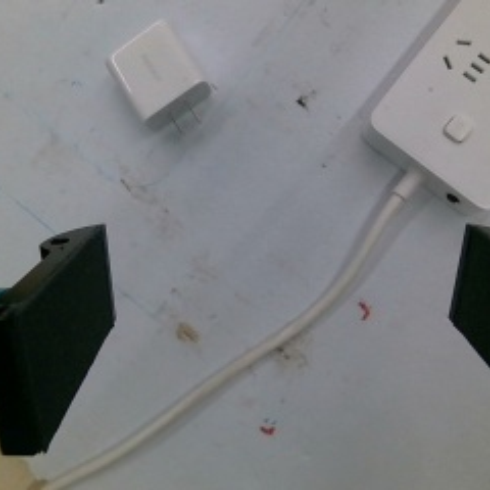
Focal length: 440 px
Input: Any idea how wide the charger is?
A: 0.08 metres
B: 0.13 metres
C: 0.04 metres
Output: C
